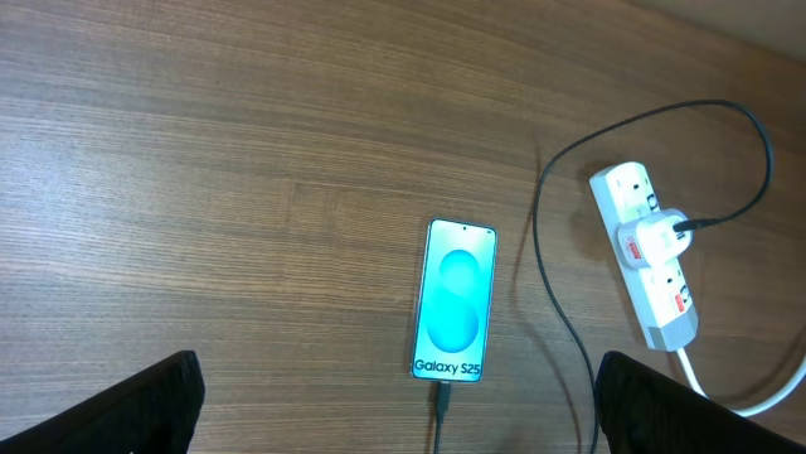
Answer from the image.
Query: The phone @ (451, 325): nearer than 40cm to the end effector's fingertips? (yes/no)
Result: Yes.
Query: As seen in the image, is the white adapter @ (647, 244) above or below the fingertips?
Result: Above.
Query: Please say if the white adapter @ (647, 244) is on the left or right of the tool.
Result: right
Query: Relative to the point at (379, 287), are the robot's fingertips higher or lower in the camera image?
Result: Lower.
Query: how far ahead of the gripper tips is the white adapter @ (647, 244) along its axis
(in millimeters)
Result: Approximately 283mm.
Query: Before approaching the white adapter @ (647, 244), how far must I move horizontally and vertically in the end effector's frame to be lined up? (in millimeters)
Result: 241mm right, 118mm down.
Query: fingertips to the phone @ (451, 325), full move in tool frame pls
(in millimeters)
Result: 44mm right, 174mm down, 228mm forward.
